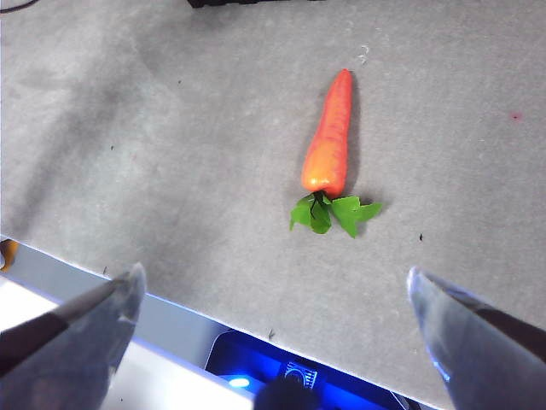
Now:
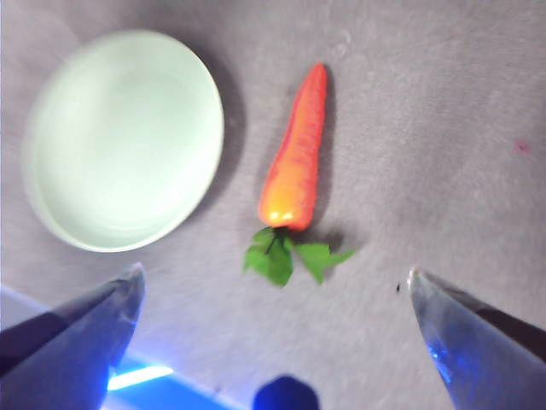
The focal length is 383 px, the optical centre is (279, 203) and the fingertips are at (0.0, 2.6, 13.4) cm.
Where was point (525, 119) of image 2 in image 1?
[516, 95]
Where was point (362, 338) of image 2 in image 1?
[393, 280]
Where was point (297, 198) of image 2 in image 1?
[332, 166]
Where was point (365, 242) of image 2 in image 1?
[390, 202]
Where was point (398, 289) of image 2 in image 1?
[421, 238]
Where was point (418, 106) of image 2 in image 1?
[427, 94]
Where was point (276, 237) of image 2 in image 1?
[316, 199]
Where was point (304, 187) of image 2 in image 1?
[337, 157]
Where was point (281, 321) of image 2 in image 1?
[323, 273]
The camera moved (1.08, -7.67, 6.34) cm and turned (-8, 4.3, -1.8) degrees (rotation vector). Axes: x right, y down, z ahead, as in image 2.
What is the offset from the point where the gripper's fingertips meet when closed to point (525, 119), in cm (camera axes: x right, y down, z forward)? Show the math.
Same point in image 1: (516, 95)
Lens distortion: small
Corrected for the turn = (516, 95) rotated by (8, -4.3, 1.8) degrees = (492, 48)
Disparity in y = 48 - 119 = -71 px
Pixels from centre = 48 - 203 = -155 px
Depth = (focal length * move down - pixels from centre * move ahead) / disparity = (383 * (-7.67) - (-155) * 6.34) / (-71) = (-2937.61 - (-982.7)) / (-71) = -1954.91 / (-71) = 27.5 cm
Right of the camera = (x - centre x) * depth / focal length = (525 - 279) * 27.5 / 383 = 17.7 cm
Down from the camera = (y - centre y) * depth / focal length = (119 - 203) * 27.5 / 383 = -6.0 cm
Offset = (right, down, depth) - fingertips = (17.7, -6.0, 27.5) - (0.0, 2.6, 13.4) = (17.7, -8.6, 14.1) cm
Is that point where the fingertips would close? no
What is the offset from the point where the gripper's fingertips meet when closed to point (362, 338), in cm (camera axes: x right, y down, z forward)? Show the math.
Same point in image 1: (393, 280)
Lens distortion: small
Corrected for the turn = (393, 280) rotated by (8, -4.3, 1.8) degrees = (359, 228)
Disparity in y = 228 - 338 = -110 px
Pixels from centre = 228 - 203 = 25 px
Depth = (focal length * move down - pixels from centre * move ahead) / disparity = (383 * (-7.67) - 25 * 6.34) / (-110) = (-2937.61 - 158.5) / (-110) = -3096.11 / (-110) = 28.1 cm
Right of the camera = (x - centre x) * depth / focal length = (362 - 279) * 28.1 / 383 = 6.1 cm
Down from the camera = (y - centre y) * depth / focal length = (338 - 203) * 28.1 / 383 = 9.9 cm
Offset = (right, down, depth) - fingertips = (6.1, 9.9, 28.1) - (0.0, 2.6, 13.4) = (6.1, 7.3, 14.7) cm
Is that point where the fingertips would close? no
